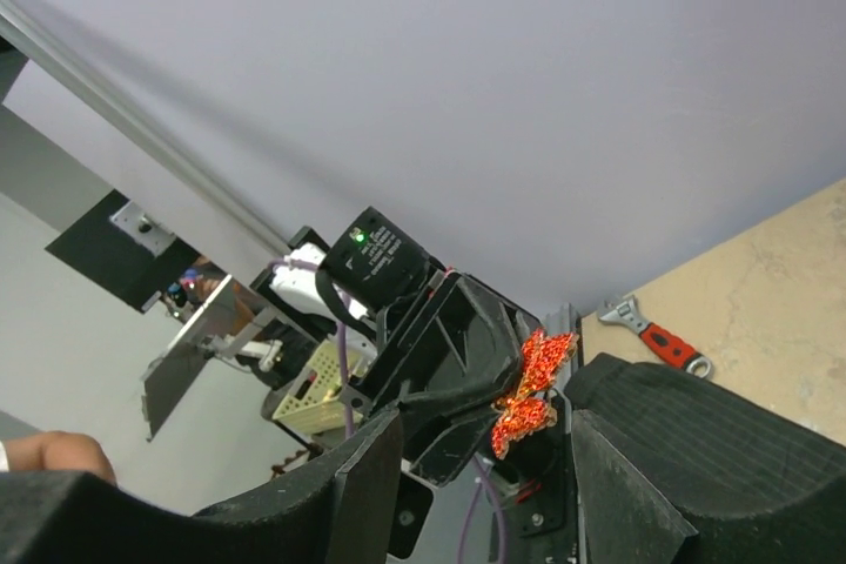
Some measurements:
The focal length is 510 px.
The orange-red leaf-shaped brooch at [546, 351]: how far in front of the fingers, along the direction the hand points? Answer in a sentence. Measured along the approach axis, the fingertips are short of the orange-red leaf-shaped brooch at [546, 351] by 2.9cm.
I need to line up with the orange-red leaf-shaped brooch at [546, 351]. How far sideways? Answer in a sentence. Lining my fingers up with the orange-red leaf-shaped brooch at [546, 351] takes a sideways move of 2.0cm right.
